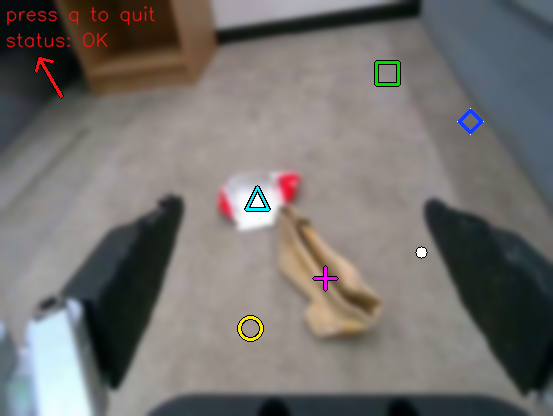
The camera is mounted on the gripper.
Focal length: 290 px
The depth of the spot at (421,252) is 43.3 cm.
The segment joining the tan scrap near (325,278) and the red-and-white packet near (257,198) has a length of 18.8 cm.
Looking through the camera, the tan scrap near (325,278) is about 38.6 cm away.
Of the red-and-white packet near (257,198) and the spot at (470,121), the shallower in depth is the red-and-white packet near (257,198).
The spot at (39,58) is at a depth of 107.8 cm.
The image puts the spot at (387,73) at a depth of 83.8 cm.
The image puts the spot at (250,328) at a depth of 39.9 cm.
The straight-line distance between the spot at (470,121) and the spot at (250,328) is 58.5 cm.
